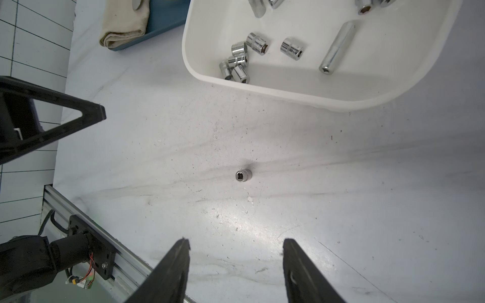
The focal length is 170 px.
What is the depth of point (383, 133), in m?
0.179
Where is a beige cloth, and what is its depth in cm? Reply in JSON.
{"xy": [125, 21], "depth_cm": 35.0}
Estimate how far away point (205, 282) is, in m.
0.271
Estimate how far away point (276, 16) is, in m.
0.231
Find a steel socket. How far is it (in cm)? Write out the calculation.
Pixel: (255, 41)
Edge pixels: (247, 36), (266, 50)
Apparent span = sqrt((266 - 247)**2 + (50 - 36)**2) = 24 px
True span ~ 3.2 cm
Depth = focal length * true span / apparent span = 170 * 3.2 / 24 = 22.7 cm
